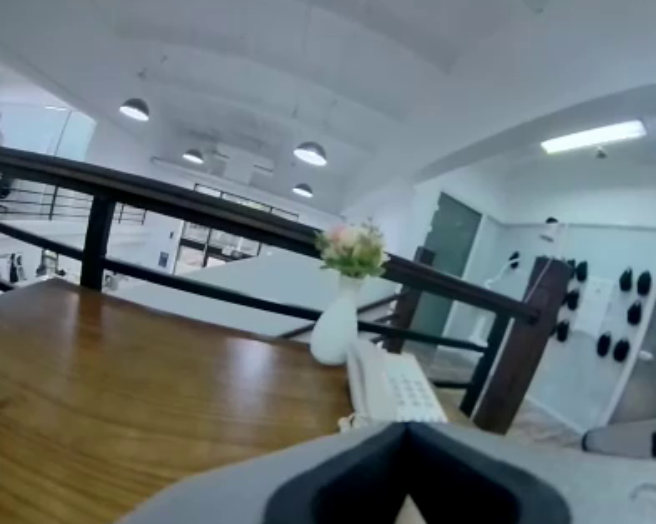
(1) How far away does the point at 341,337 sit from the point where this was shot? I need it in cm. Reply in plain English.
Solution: I'd estimate 61.3 cm.
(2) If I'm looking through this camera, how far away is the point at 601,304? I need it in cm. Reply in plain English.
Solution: 192.3 cm from the camera.
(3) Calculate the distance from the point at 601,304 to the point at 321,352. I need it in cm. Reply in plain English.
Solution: roughly 360.6 cm
